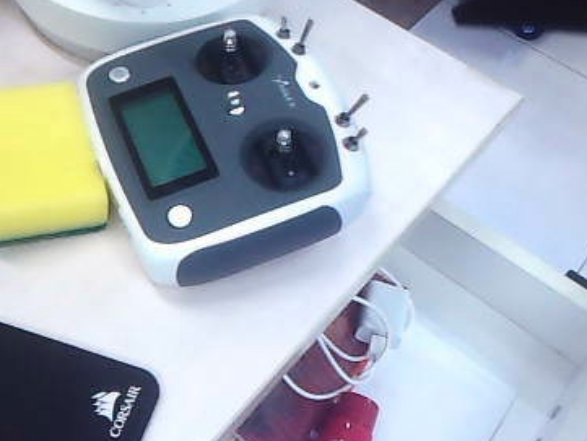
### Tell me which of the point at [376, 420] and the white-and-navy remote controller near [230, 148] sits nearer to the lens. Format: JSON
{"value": "white-and-navy remote controller near [230, 148]"}

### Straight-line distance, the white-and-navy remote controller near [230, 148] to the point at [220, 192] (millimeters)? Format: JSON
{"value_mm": 31}

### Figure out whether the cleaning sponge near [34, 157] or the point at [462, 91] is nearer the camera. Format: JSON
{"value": "cleaning sponge near [34, 157]"}

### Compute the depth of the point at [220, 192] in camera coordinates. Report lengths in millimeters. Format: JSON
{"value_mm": 419}

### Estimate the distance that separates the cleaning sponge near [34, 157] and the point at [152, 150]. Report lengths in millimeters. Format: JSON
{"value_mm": 71}

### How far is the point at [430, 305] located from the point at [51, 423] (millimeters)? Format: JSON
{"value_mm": 363}

